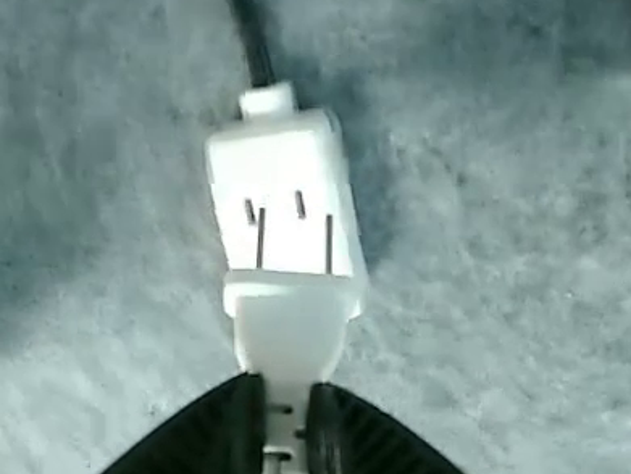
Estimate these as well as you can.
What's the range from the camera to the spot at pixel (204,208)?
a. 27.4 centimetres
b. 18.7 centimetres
b
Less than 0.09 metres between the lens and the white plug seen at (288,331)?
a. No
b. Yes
a
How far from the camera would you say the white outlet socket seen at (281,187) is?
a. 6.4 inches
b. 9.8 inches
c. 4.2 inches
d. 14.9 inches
a
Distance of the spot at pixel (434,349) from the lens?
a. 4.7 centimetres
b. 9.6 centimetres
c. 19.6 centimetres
c
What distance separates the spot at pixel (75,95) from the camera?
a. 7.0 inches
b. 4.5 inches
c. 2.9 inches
a
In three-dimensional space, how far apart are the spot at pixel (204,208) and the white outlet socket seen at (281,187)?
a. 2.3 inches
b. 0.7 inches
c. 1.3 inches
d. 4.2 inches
c
